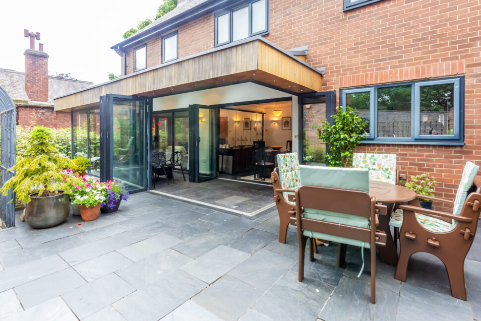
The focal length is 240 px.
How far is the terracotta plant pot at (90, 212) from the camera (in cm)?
361.9
